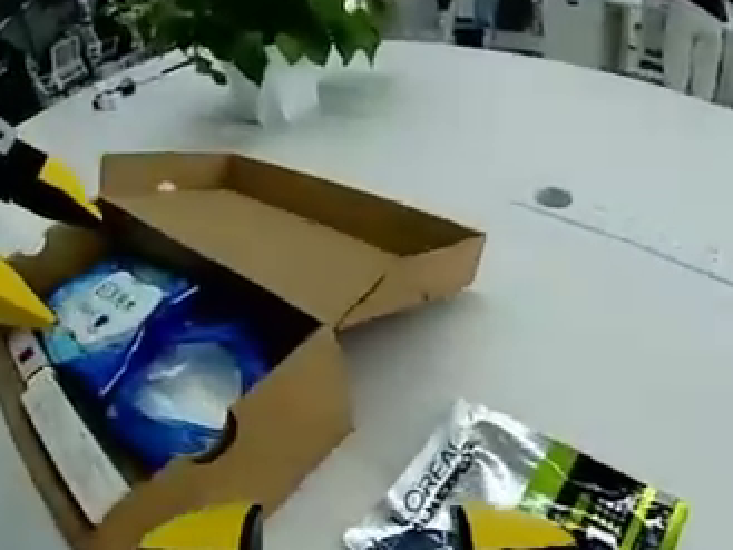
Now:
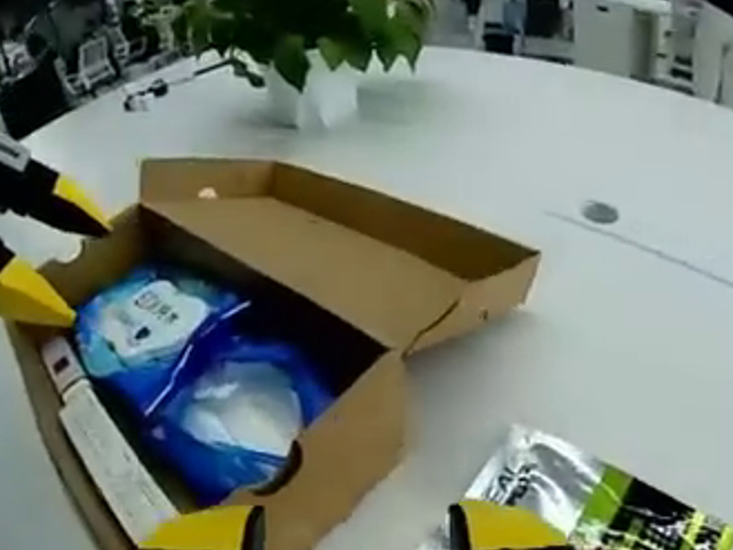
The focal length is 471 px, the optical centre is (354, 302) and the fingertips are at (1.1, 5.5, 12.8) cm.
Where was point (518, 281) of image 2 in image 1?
[462, 262]
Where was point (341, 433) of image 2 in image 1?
[280, 407]
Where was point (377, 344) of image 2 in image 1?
[313, 320]
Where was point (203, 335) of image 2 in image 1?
[155, 318]
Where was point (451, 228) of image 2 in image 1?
[396, 212]
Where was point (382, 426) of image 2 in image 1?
[319, 400]
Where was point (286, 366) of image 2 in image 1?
[231, 345]
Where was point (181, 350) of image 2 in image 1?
[134, 335]
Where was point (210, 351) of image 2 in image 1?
[162, 335]
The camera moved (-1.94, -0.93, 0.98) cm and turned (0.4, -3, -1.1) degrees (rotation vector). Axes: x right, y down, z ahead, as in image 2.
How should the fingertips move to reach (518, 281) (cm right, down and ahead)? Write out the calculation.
Match in image 1: (462, 262)
Lens distortion: too large to triangulate
Depth by eye ~ 27.7 cm
Right of the camera ~ 10.0 cm
Down from the camera ~ -1.3 cm
From the fingertips = (right, down, depth) - fingertips = (10.0, -1.3, 27.7) - (1.1, 5.5, 12.8) = (8.9, -6.8, 14.9) cm
If I closed now, would that point be between the fingertips? no
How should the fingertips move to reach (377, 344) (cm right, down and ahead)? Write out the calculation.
Match in image 1: (313, 320)
Lens distortion: small
With the camera's turn undone = (313, 320) rotated by (-0.4, 3, 1.1) degrees = (337, 323)
Disparity in x = 337 - 377 = -40 px
Pixels from centre = 337 - 354 = -17 px
Depth = (focal length * move right - pixels from centre * move ahead) / disparity = (471 * (-1.94) - (-17) * 0.98) / (-40) = (-913.74 - (-16.66)) / (-40) = -897.08 / (-40) = 22.4 cm
Right of the camera = (x - centre x) * depth / focal length = (377 - 354) * 22.4 / 471 = 1.1 cm
Down from the camera = (y - centre y) * depth / focal length = (344 - 302) * 22.4 / 471 = 2.0 cm
From the fingertips = (right, down, depth) - fingertips = (1.1, 2.0, 22.4) - (1.1, 5.5, 12.8) = (0.0, -3.5, 9.6) cm
If I closed now, would that point be between the fingertips? no
